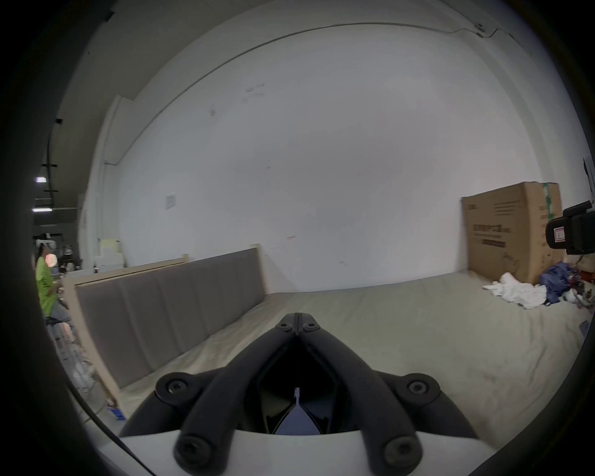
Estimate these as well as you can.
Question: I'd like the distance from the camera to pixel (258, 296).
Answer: 1142 millimetres.

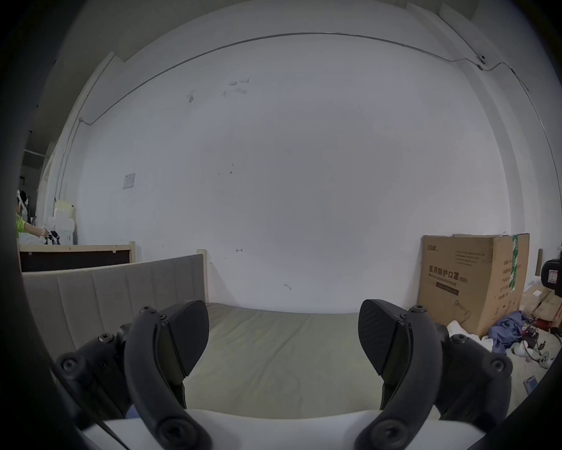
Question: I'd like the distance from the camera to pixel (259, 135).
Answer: 1189 millimetres.

